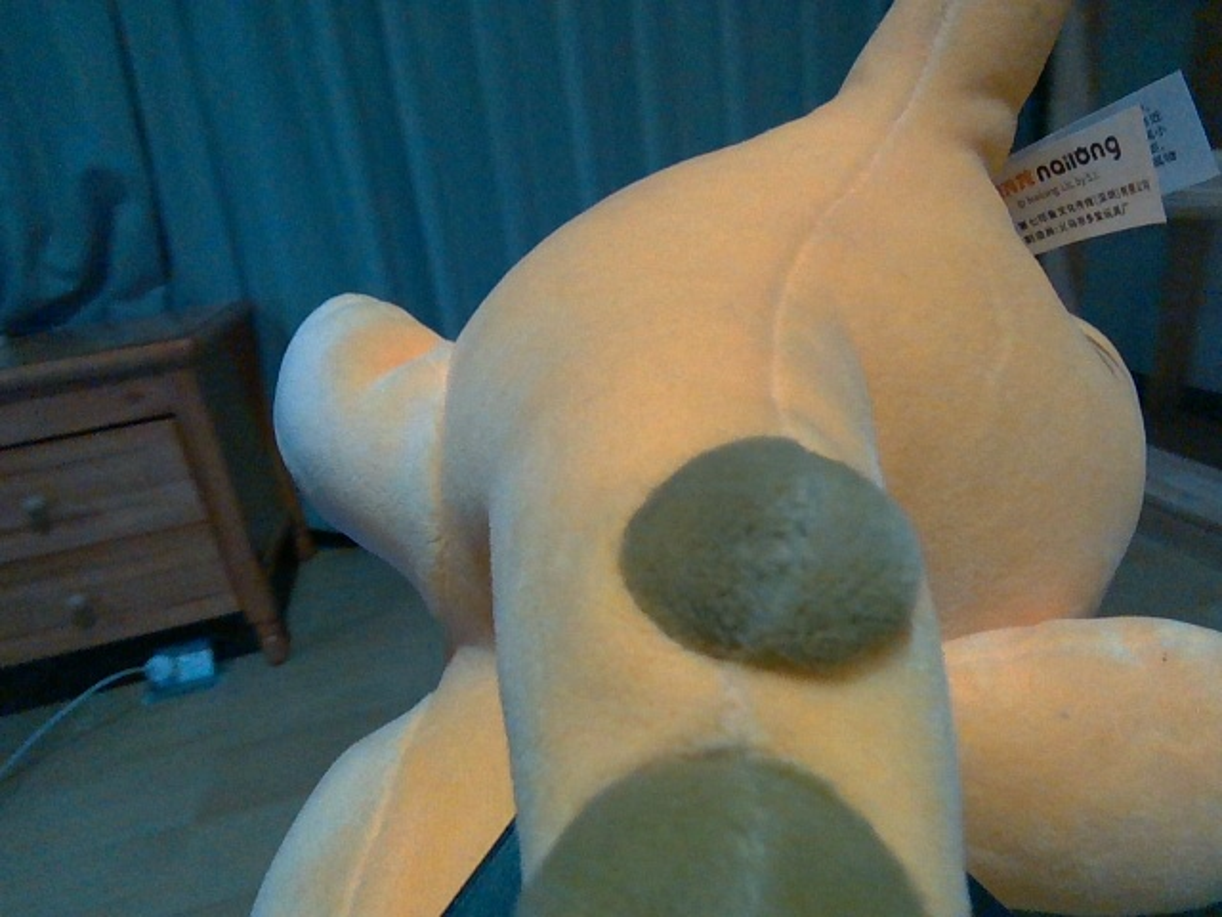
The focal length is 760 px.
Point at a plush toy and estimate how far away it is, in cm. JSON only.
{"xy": [711, 363], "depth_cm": 7.7}
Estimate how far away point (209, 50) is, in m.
1.149
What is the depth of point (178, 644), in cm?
119.8
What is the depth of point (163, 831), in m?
0.871
